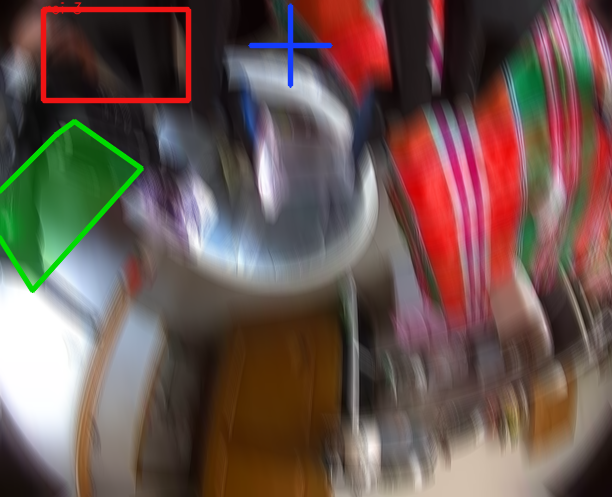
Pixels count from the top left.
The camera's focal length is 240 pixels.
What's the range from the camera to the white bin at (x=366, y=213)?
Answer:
0.209 m.
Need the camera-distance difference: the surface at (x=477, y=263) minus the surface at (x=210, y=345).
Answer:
-2.117 m.
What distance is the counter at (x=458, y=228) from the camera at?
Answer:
0.214 m.
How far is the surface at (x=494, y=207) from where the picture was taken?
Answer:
0.188 m.
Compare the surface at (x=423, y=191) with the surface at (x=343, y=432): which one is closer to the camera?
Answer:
The surface at (x=423, y=191).
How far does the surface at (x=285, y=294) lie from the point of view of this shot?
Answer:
1.309 m.
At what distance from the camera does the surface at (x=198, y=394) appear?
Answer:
2.104 m.
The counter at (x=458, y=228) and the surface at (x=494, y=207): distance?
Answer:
0.049 m.
